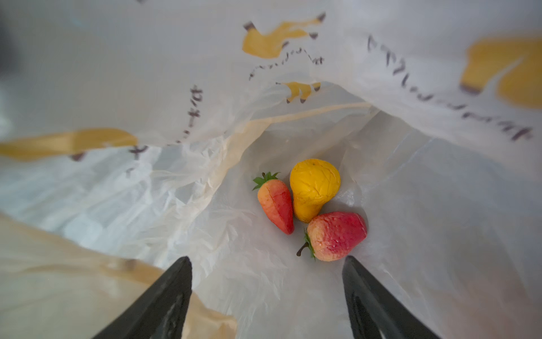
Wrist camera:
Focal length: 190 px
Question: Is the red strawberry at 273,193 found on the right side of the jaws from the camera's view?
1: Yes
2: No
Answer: 1

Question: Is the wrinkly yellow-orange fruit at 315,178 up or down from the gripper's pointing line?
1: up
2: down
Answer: 2

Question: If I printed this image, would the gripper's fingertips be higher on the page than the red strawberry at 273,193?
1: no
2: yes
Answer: 1

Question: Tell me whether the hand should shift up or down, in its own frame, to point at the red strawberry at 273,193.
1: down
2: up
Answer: 1

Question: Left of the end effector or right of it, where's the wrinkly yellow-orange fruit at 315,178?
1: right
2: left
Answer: 1

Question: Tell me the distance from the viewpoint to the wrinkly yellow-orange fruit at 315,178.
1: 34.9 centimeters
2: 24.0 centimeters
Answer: 2

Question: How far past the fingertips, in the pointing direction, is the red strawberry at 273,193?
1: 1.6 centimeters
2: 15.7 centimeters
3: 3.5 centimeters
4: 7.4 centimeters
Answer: 2

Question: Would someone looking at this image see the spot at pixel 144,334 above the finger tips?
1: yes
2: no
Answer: 2

